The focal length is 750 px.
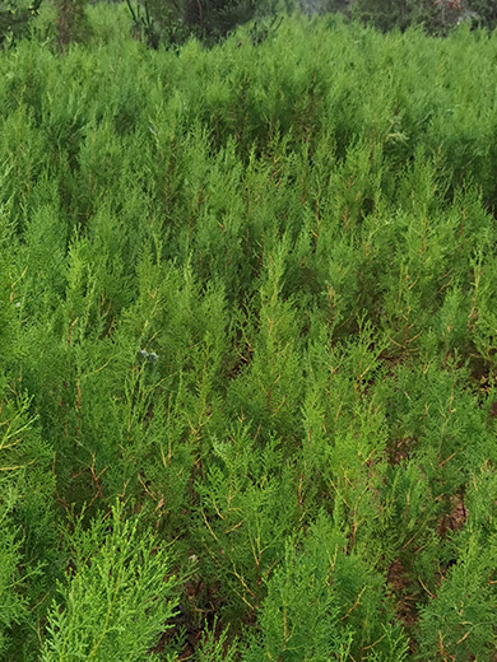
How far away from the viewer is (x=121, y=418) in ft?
9.36

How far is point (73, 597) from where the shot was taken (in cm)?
155

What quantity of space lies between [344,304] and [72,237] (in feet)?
5.71

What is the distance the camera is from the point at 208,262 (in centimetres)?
458

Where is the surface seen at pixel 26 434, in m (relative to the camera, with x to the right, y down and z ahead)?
(-0.74, 0.35, 2.53)

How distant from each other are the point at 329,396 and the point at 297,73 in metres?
4.13

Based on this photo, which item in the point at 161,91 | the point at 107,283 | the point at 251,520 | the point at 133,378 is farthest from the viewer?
the point at 161,91

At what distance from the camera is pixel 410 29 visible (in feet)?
45.0

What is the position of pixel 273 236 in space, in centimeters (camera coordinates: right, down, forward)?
(15, -59, 460)

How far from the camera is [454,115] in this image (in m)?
6.14

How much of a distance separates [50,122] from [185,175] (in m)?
1.41

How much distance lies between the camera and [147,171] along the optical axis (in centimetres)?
527

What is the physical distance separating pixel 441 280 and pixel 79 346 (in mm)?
2453

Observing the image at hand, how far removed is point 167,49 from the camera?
31.6ft

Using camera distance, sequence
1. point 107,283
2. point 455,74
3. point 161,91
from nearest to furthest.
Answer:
point 107,283 → point 161,91 → point 455,74

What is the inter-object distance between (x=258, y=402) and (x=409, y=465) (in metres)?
0.69

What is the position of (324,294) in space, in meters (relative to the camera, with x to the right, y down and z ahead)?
(0.42, -0.20, 4.13)

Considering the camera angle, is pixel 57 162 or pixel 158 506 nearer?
pixel 158 506

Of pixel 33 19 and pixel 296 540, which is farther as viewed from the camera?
pixel 33 19

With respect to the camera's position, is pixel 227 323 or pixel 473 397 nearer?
pixel 473 397

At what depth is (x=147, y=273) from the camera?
147 inches

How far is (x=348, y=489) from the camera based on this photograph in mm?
2582

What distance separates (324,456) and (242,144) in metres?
4.17
